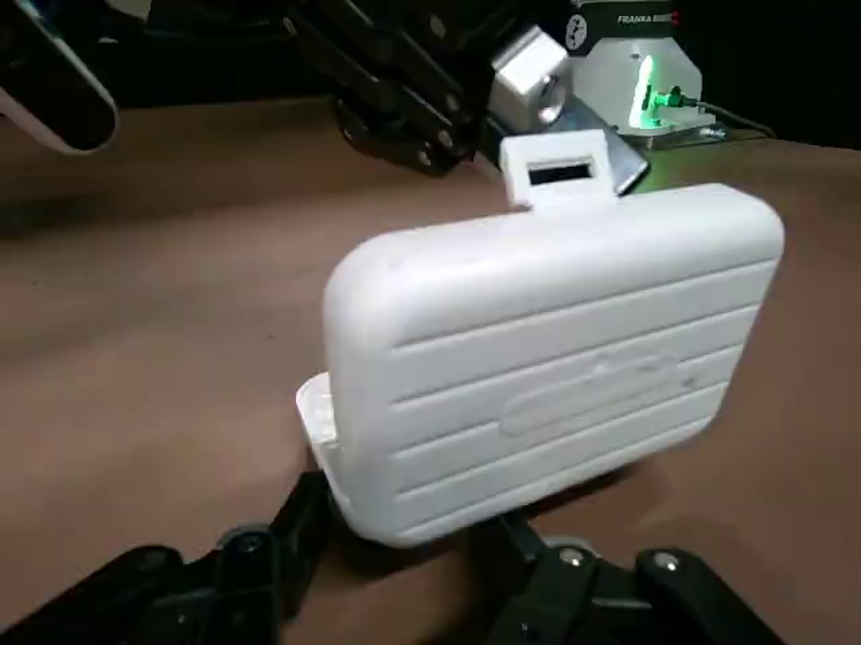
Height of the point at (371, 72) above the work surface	4.6 inches
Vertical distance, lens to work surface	5.2 inches
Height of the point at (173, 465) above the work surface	0.0 inches
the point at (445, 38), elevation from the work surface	5.0 inches
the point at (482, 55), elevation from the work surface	4.9 inches
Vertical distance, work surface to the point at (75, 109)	4.2 inches
